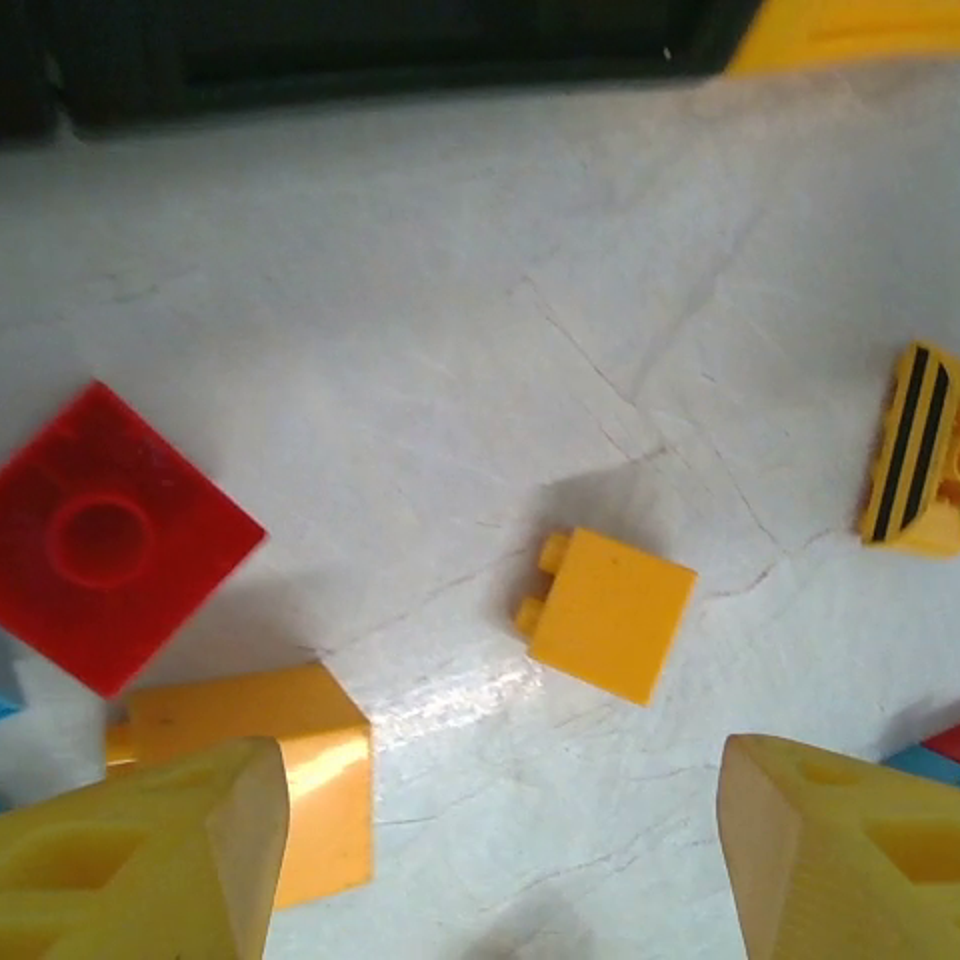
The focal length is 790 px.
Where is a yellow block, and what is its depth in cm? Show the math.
Location: (607, 621)
Edges: (576, 675), (626, 547)
Apparent size = sqrt((626 - 576)^2 + (675 - 547)^2) = 137 px
Physical size ≈ 3.0 cm
Depth = focal length * physical size / apparent size = 790 * 3.0 / 137 = 17.3 cm
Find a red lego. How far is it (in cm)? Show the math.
Location: (99, 539)
Edges: (6, 628), (175, 450)
Apparent size = sqrt((175 - 6)^2 + (628 - 450)^2) = 245 px
Physical size ≈ 3.1 cm
Depth = focal length * physical size / apparent size = 790 * 3.1 / 245 = 10.0 cm
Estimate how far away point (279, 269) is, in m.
0.15
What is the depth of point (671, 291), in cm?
19.6
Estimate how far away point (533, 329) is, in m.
0.18
